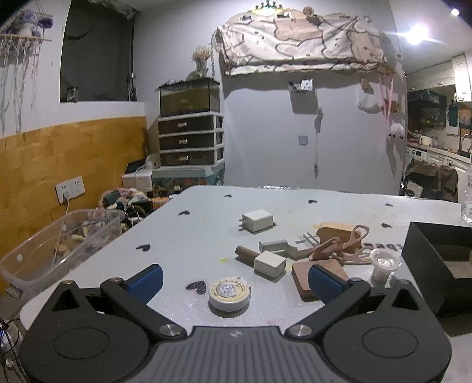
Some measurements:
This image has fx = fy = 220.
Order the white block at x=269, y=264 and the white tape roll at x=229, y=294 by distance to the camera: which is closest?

The white tape roll

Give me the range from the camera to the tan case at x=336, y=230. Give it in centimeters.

36 cm

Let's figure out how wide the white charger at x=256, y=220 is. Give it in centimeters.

5 cm

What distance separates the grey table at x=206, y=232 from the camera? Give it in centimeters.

45 cm

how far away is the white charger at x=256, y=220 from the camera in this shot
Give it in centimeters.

44 cm

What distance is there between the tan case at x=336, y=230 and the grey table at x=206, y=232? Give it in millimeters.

255 mm

